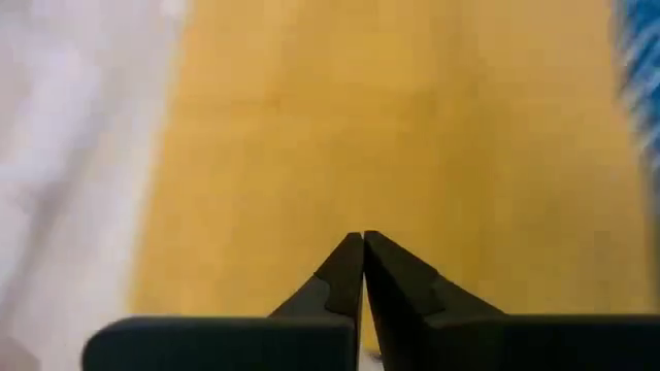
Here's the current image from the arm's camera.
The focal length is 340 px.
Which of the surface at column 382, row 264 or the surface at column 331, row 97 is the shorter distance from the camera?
the surface at column 382, row 264

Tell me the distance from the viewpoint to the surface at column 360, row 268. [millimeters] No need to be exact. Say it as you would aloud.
seventy-six millimetres

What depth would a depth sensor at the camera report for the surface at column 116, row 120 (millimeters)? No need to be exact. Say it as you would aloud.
two hundred nine millimetres

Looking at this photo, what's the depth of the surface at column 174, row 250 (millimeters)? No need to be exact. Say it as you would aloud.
one hundred eighty millimetres

